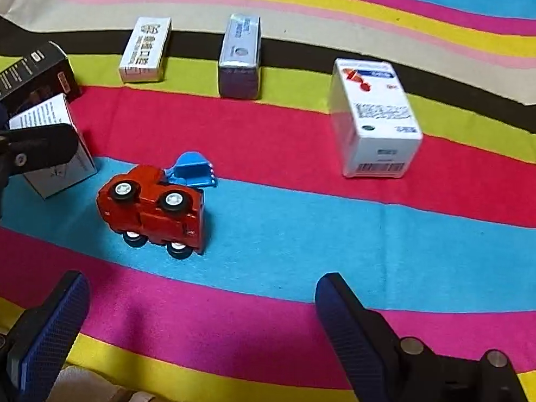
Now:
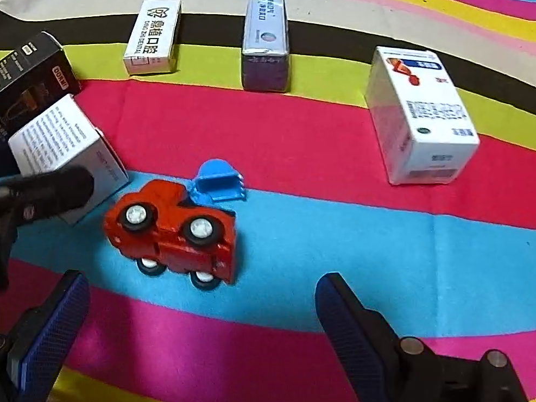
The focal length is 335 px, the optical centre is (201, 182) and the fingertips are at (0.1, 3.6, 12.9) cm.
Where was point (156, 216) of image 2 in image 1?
[139, 190]
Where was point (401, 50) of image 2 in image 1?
[356, 61]
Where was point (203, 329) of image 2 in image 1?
[174, 291]
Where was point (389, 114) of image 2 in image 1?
[344, 117]
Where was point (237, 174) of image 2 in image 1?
[208, 163]
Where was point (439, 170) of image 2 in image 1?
[386, 164]
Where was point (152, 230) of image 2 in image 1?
[135, 202]
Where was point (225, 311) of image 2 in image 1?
[195, 277]
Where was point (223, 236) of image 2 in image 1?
[191, 206]
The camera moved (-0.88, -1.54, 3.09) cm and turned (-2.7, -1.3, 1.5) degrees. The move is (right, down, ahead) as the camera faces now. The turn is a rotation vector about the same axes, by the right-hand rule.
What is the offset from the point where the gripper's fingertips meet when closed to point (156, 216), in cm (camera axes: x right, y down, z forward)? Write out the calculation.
Same point in image 1: (139, 190)
Lens distortion: small
Without the rotation = (139, 190) rotated by (2.7, 1.3, -1.5) degrees = (147, 176)
Disparity in y = 176 - 216 = -40 px
Pixels from centre = 176 - 182 = -6 px
Depth = (focal length * move down - pixels from centre * move ahead) / disparity = (335 * (-1.54) - (-6) * 3.09) / (-40) = (-515.9 - (-18.54)) / (-40) = -497.36 / (-40) = 12.4 cm
Right of the camera = (x - centre x) * depth / focal length = (156 - 201) * 12.4 / 335 = -1.7 cm
Down from the camera = (y - centre y) * depth / focal length = (216 - 182) * 12.4 / 335 = 1.3 cm
Offset = (right, down, depth) - fingertips = (-1.7, 1.3, 12.4) - (0.1, 3.6, 12.9) = (-1.8, -2.3, -0.5) cm
Would closing now pinch that exact spot? no
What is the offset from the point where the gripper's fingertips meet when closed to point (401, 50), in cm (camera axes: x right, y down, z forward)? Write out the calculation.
Same point in image 1: (356, 61)
Lens distortion: too large to triangulate
Estimated depth ~ 15.1 cm
Right of the camera ~ 11.1 cm
Down from the camera ~ -7.3 cm
Offset = (right, down, depth) - fingertips = (11.1, -7.3, 15.1) - (0.1, 3.6, 12.9) = (11.0, -10.9, 2.2) cm
Would closing now pinch that exact spot? no
